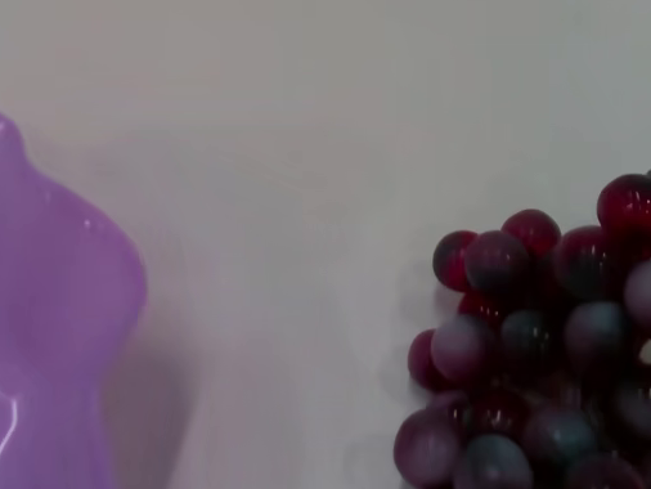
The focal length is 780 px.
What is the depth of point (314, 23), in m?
0.342
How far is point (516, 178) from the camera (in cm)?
28.7
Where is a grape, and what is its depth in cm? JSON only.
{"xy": [494, 476], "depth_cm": 18.1}
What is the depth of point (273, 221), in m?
0.274
